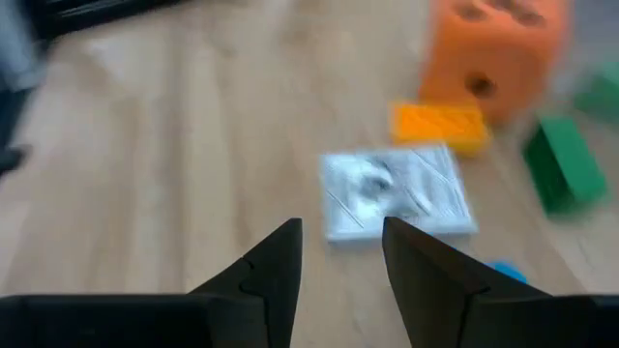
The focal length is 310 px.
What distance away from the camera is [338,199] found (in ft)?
0.682

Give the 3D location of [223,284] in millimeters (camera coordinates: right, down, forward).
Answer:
(-17, 21, 60)

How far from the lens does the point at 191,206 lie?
24.3 cm

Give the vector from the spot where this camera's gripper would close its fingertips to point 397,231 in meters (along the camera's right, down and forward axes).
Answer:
(0.014, -0.002, -0.019)

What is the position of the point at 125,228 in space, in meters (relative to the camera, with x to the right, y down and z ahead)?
(-0.144, 0.041, 0.239)

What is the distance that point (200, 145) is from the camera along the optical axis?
278 mm

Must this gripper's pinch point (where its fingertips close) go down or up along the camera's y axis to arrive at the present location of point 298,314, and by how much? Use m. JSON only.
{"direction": "down", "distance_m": 0.066}

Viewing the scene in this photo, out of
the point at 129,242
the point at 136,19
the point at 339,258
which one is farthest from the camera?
the point at 136,19

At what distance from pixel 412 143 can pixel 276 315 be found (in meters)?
0.192

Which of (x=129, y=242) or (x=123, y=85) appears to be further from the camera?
(x=123, y=85)

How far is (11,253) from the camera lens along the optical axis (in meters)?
0.240

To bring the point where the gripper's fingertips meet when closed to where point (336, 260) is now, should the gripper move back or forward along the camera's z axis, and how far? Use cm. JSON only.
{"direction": "forward", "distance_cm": 9.6}

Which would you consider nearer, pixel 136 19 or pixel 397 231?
pixel 397 231

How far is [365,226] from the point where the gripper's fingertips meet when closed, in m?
0.090

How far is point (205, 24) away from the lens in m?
0.393

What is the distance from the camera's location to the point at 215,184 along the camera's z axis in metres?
0.252

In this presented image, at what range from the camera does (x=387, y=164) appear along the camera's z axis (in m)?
0.218

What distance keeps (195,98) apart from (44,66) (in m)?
0.236

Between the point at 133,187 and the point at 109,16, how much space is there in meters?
0.315

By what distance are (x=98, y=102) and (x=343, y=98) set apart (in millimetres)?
263

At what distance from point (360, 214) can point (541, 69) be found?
14.8 cm

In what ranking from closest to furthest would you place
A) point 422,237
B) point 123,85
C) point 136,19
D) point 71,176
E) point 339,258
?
point 422,237
point 339,258
point 71,176
point 123,85
point 136,19

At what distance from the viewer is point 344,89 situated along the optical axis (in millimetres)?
295

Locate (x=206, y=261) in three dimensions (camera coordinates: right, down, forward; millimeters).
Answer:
(-72, 60, 216)

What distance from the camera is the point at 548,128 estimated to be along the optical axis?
207 millimetres

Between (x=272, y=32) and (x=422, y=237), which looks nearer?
(x=422, y=237)

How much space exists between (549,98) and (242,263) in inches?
11.77
